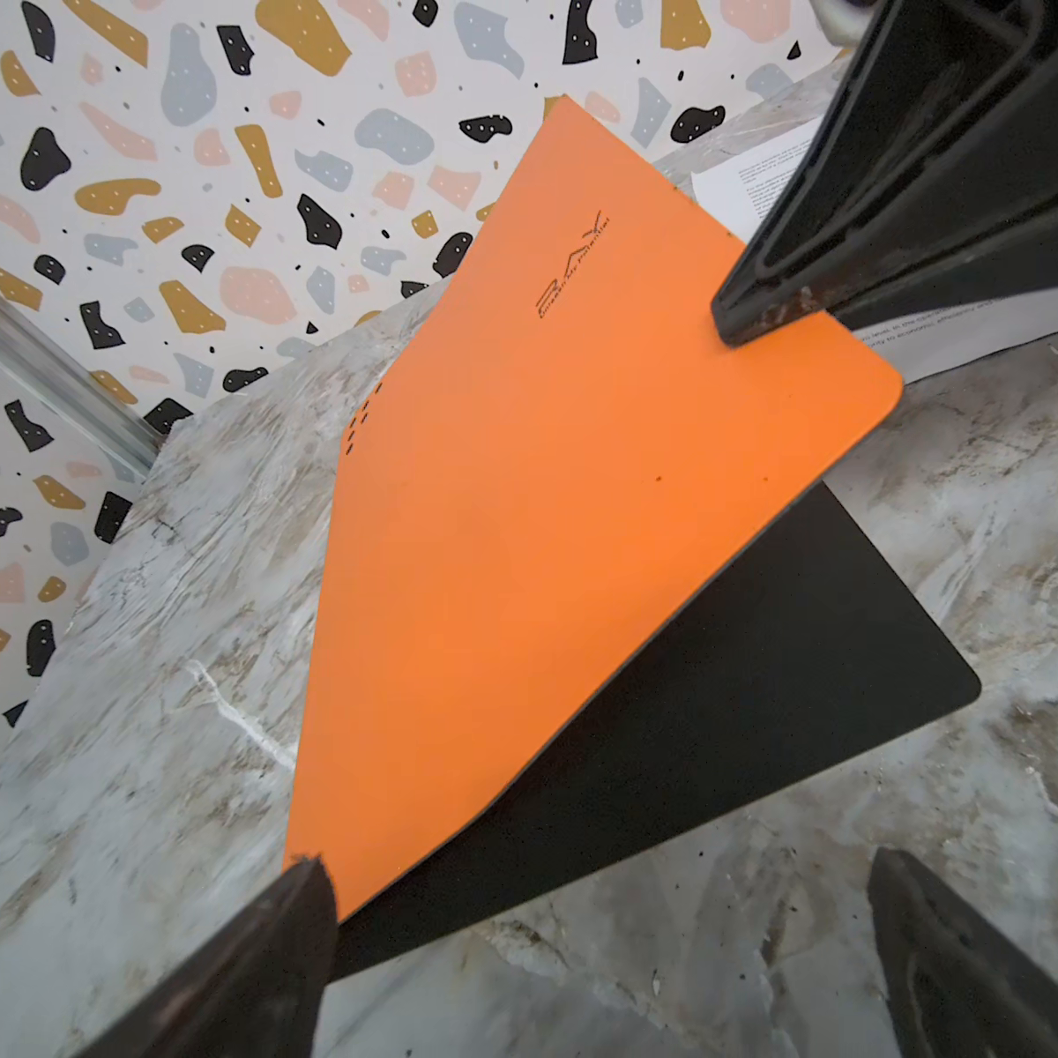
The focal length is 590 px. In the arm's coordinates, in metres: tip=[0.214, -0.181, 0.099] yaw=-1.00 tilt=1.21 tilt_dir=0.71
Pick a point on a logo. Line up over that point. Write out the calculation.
Logo: pixel (571, 265)
Going straight down, the gripper lands at: (716, 983)
Offset right in the picture ≈ -0.005 m
Offset up in the picture ≈ 0.197 m
Picture right, in the arm's axes = (cos(yaw), sin(yaw)) = (cos(-1.00), sin(-1.00)) = (0.540, -0.841)
Picture up, in the arm's axes = (-sin(yaw), cos(yaw)) = (0.841, 0.540)
Move = offset right × picture right + offset up × picture up = -0.005 × (0.540, -0.841) + 0.197 × (0.841, 0.540) = (0.163, 0.111) m
Goal = tip + move = (0.214, -0.181) + (0.163, 0.111) = (0.377, -0.070) m
Distance to move = √(0.163² + 0.111²) = 0.197 m
Lined up already (within 0.02 m)? 0.197 ≥ 0.02, so no
